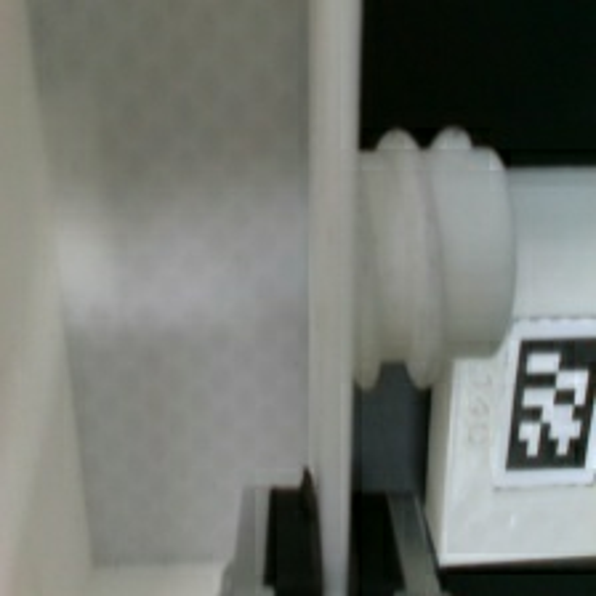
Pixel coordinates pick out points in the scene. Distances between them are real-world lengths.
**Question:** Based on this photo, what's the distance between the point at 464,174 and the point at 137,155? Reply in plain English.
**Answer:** A string stretched from the point at 464,174 to the point at 137,155 would measure 75 mm.

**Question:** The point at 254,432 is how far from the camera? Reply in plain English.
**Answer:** The depth of the point at 254,432 is 114 mm.

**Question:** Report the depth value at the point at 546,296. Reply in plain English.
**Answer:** As far as I can tell, the point at 546,296 is 95 mm from the camera.

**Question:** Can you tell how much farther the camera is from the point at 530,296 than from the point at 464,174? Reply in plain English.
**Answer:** The camera's distance to the point at 530,296 is greater than its distance to the point at 464,174 by 29 mm.

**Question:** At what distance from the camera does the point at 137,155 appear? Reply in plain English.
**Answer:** The point at 137,155 has a depth from the camera of 101 mm.

